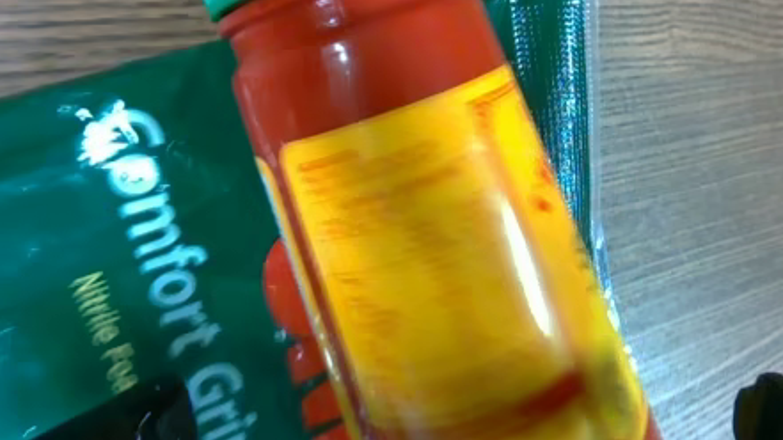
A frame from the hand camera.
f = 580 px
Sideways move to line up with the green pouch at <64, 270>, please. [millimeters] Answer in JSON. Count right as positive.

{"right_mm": -67}

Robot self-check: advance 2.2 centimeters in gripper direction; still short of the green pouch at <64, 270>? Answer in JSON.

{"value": false}

